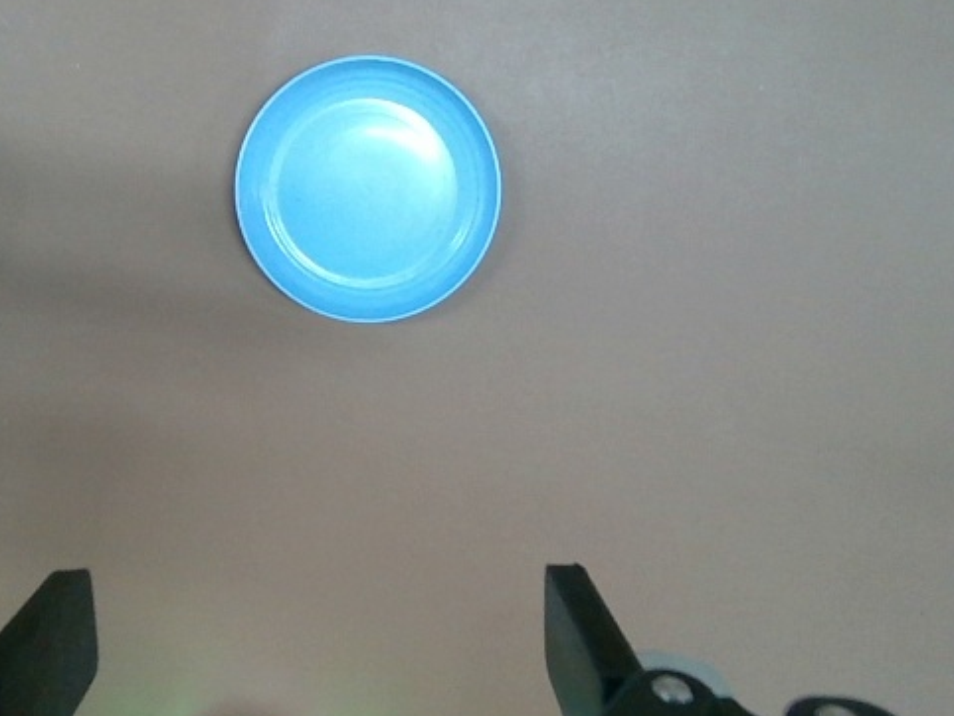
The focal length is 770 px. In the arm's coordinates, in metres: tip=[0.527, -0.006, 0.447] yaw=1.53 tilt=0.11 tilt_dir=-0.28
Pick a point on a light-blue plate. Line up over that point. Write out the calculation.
Light-blue plate: at (369, 180)
Where the gripper would land: (365, 253)
Offset right in the picture ≈ 0.004 m
Offset up in the picture ≈ 0.055 m
Picture right, in the arm's axes = (cos(yaw), sin(yaw)) = (cos(1.53), sin(1.53)) = (0.041, 0.999)
Picture up, in the arm's axes = (-sin(yaw), cos(yaw)) = (-0.999, 0.041)
Move = offset right × picture right + offset up × picture up = 0.004 × (0.041, 0.999) + 0.055 × (-0.999, 0.041) = (-0.055, 0.006) m
Goal = tip + move = (0.527, -0.006) + (-0.055, 0.006) = (0.472, 0.000) m
Length of the move = √((-0.055)² + 0.006²) = 0.055 m
Already lined up (within 0.02 m)? 0.055 ≥ 0.02, so no
